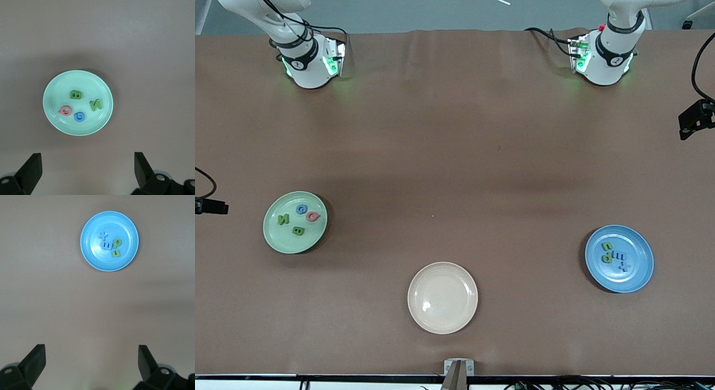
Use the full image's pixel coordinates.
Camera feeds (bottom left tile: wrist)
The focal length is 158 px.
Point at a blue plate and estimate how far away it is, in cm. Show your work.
Pixel: (93, 252)
Edge pixels: (109, 211), (109, 271)
Size in pixels = 271 − 211 = 60 px
Actual size ≈ 20.0 cm
Distance from the camera = focal length × actual size ÷ size in pixels = 158 × 20.0 ÷ 60 = 52.7 cm
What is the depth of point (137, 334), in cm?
61.6
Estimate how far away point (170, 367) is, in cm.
63.1
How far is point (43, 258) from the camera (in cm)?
58.6
